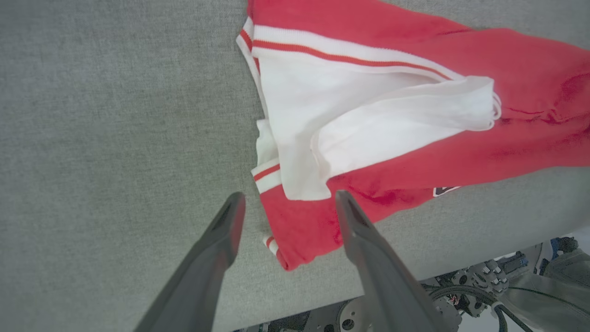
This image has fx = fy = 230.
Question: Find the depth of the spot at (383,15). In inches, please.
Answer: The spot at (383,15) sits about 6.1 in away.

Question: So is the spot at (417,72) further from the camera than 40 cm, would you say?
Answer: no

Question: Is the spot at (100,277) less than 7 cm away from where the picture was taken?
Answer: no

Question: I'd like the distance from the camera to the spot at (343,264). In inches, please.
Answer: Looks like 8.2 in.

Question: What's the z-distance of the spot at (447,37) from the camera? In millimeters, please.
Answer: It's 173 mm away.

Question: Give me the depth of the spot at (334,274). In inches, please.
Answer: The depth is 8.2 in.

